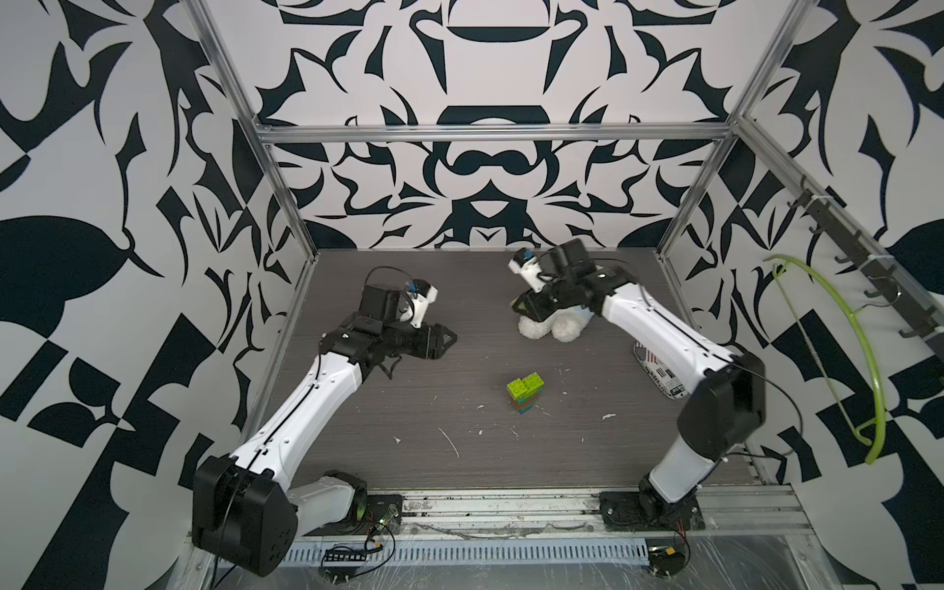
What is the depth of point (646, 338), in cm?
54.2
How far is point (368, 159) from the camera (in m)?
1.019
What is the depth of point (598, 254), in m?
1.256
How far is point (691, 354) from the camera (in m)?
0.490
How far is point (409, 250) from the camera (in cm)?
125.0
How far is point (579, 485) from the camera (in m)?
0.794
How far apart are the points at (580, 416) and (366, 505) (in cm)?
50.5
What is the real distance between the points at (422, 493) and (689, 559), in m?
0.527
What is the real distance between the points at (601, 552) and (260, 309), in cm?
97.7
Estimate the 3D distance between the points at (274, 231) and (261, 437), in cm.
76.9
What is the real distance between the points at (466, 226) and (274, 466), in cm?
91.5
